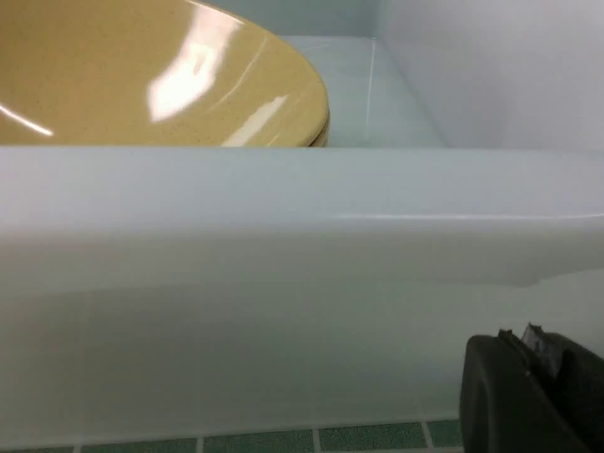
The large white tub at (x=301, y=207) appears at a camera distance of 0.122 metres.
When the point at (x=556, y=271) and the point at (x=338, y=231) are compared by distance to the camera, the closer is the point at (x=338, y=231).
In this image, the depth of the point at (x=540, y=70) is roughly 0.331 metres.
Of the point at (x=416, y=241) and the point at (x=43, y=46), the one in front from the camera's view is the point at (x=416, y=241).
